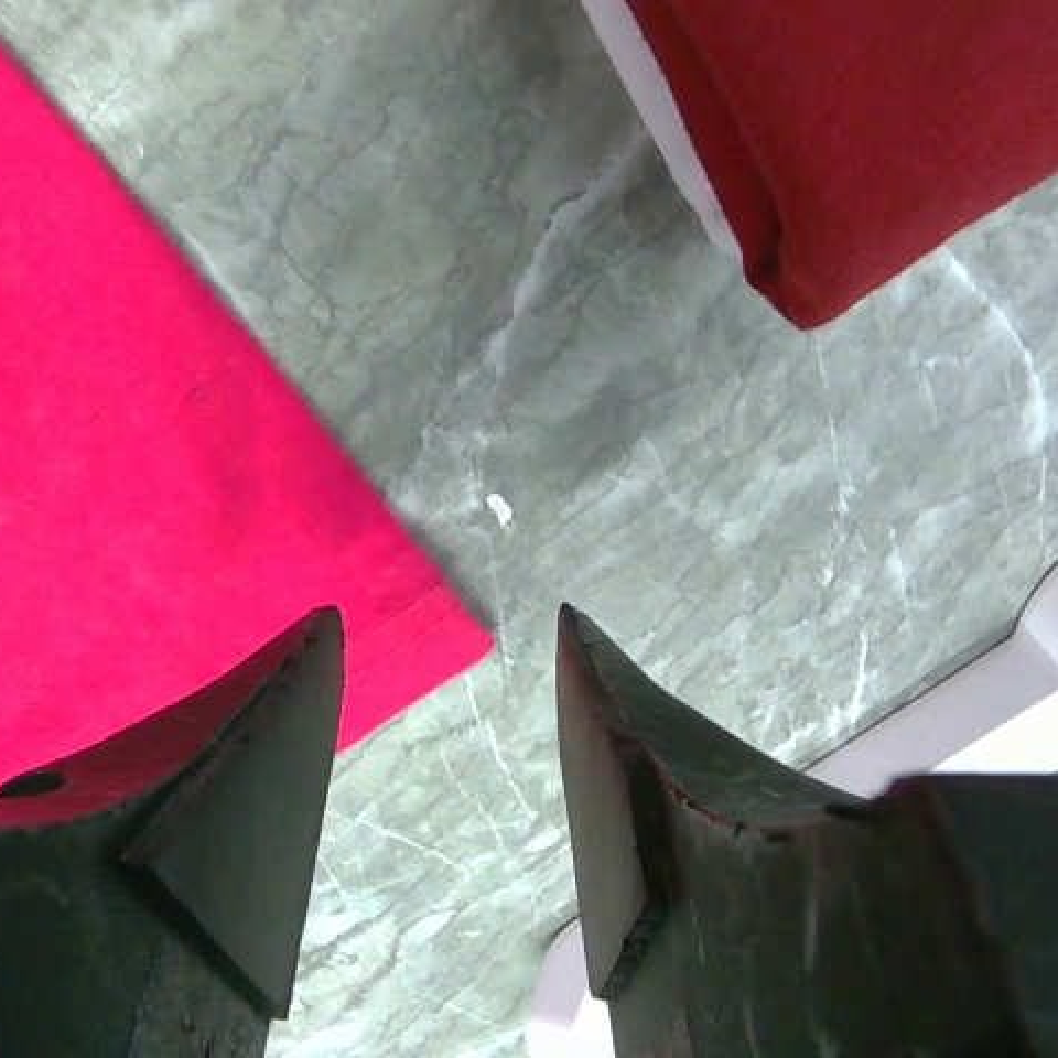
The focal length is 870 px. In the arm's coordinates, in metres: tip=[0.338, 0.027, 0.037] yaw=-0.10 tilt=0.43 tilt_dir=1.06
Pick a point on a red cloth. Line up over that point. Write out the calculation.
Red cloth: pixel (47, 490)
Where the gripper would land: (428, 557)
Offset right in the picture ~ -0.067 m
Offset up in the picture ~ 0.022 m
Picture right, in the arm's axes = (cos(yaw), sin(yaw)) = (cos(-0.10), sin(-0.10)) = (0.995, -0.100)
Picture up, in the arm's axes = (-sin(yaw), cos(yaw)) = (0.100, 0.995)
Move = offset right * picture right + offset up * picture up = -0.067 * (0.995, -0.100) + 0.022 * (0.100, 0.995) = (-0.064, 0.029) m
New position = tip + move = (0.338, 0.027) + (-0.064, 0.029) = (0.274, 0.056) m
Distance to move = sqrt((-0.064)**2 + 0.029**2) = 0.070 m
Already lined up (within 0.02 m)? 0.070 >= 0.02, so no
